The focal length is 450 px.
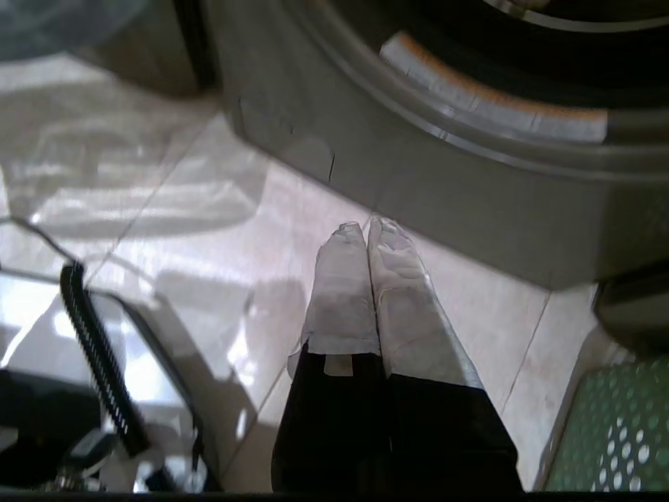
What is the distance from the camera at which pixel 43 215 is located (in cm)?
74.6

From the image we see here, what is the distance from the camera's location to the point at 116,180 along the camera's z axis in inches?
30.51

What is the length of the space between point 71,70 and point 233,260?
47.7 cm

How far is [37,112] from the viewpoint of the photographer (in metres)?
0.80

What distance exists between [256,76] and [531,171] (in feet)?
1.20

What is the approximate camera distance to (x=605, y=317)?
2.513ft

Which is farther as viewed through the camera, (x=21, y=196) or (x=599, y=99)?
(x=21, y=196)

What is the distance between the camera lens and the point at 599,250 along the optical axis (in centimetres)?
60.1

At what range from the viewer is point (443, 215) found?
2.244 ft

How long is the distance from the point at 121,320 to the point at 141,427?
0.363 ft

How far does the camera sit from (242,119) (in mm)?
735

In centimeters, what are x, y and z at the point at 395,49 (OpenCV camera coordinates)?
(6.5, -21.7, 48.6)

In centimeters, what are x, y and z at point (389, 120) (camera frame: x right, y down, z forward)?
(6.6, -15.6, 54.1)

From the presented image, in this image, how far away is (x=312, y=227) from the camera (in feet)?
2.57

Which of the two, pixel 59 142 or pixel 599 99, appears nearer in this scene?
pixel 599 99

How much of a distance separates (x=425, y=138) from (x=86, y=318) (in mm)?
419

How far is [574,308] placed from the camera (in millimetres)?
791

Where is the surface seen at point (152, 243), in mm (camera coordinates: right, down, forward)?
(-303, -13, 750)

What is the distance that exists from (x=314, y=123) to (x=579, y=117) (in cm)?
32.6

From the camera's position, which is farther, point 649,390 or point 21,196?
point 21,196

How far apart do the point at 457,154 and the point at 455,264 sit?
0.29 meters
